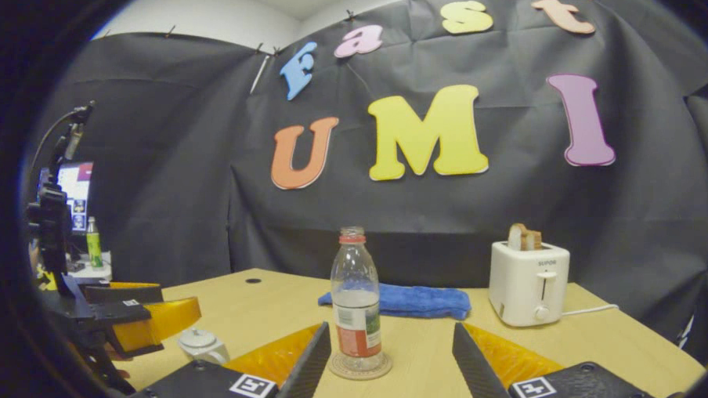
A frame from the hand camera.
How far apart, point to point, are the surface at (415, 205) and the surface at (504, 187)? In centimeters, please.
26.0
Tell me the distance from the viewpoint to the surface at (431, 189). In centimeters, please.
68.5
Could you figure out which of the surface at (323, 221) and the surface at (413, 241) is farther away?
surface at (323, 221)
